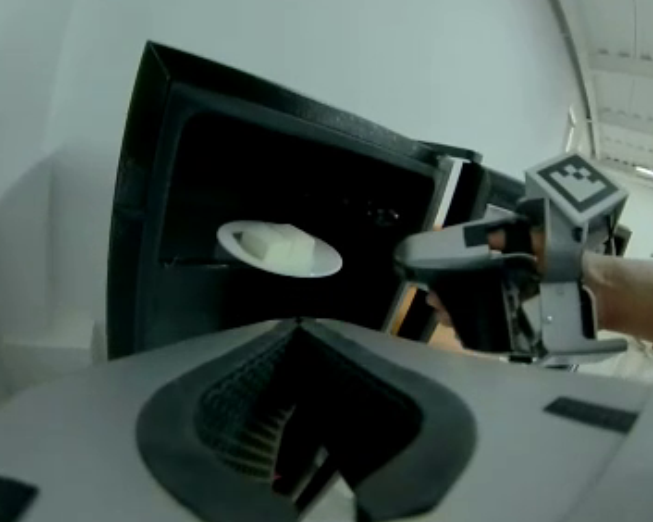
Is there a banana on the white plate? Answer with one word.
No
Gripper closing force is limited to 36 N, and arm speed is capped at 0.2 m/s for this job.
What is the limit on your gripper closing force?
36 N
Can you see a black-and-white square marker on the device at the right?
Yes, there is one.
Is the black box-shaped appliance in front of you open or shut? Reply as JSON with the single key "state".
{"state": "open"}
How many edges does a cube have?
A cube has twelve edges.
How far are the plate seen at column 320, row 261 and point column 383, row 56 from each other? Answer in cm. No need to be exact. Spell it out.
Seventy-eight centimetres.
